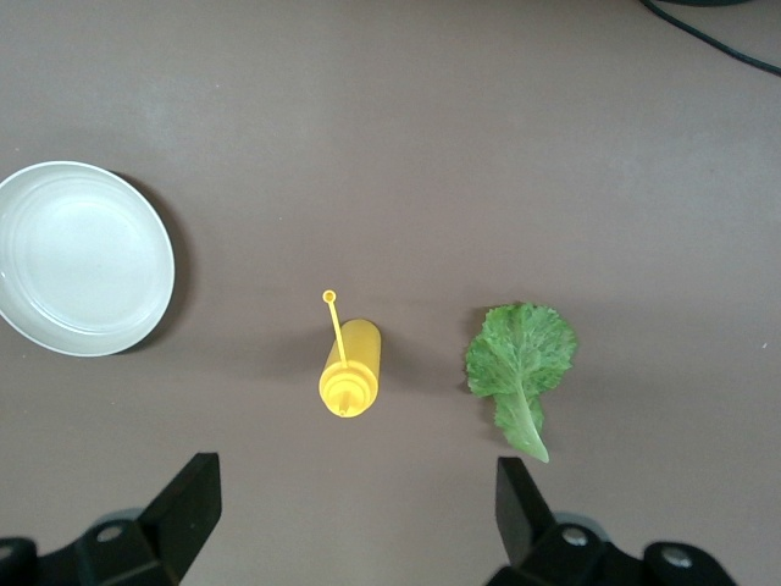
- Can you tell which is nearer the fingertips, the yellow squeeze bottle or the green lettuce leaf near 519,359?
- the yellow squeeze bottle
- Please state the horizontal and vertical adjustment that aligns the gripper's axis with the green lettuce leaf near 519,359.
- 0.148 m right and 0.048 m down
